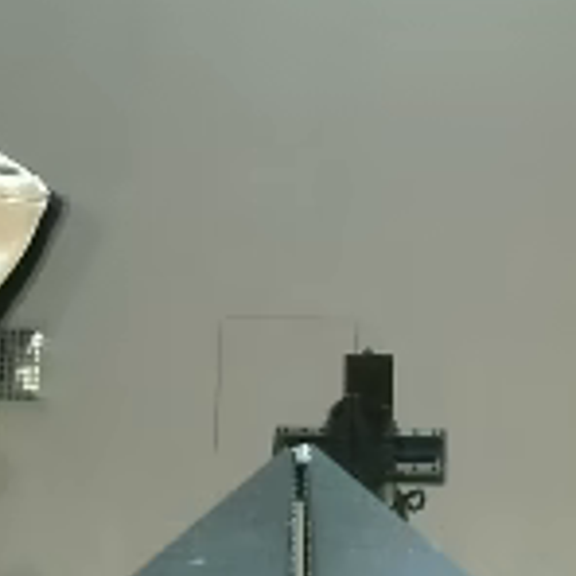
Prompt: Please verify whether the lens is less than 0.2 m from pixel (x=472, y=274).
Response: no

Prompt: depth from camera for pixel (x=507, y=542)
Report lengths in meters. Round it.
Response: about 0.40 m

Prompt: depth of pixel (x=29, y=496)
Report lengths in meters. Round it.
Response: about 0.43 m

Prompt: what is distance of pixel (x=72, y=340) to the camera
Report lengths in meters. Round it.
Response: about 0.43 m

